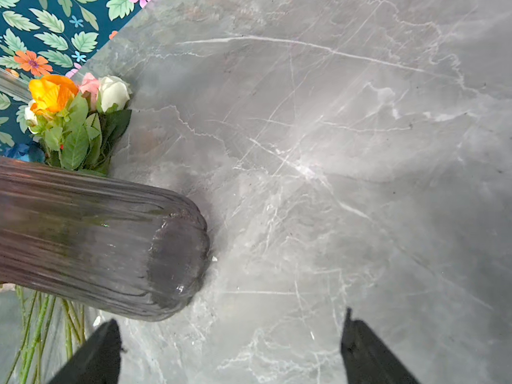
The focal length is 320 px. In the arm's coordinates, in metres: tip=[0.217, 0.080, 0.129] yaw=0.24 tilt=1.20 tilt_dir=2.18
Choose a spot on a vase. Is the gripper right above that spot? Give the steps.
Vase: at (97, 240)
Where the gripper would land: (382, 355)
Error right in the picture ~ -0.139 m
Error up in the picture ~ 0.066 m
Picture right, in the arm's axes = (cos(yaw), sin(yaw)) = (cos(0.24), sin(0.24)) = (0.971, 0.238)
Picture up, in the arm's axes = (-sin(yaw), cos(yaw)) = (-0.238, 0.971)
Move = error right * picture right + error up * picture up = -0.139 * (0.971, 0.238) + 0.066 * (-0.238, 0.971) = (-0.151, 0.031) m
Goal = tip + move = (0.217, 0.080) + (-0.151, 0.031) = (0.066, 0.111) m
Distance to move = sqrt((-0.151)**2 + 0.031**2) = 0.154 m
Lined up (within 0.02 m)? 0.154 >= 0.02, so no
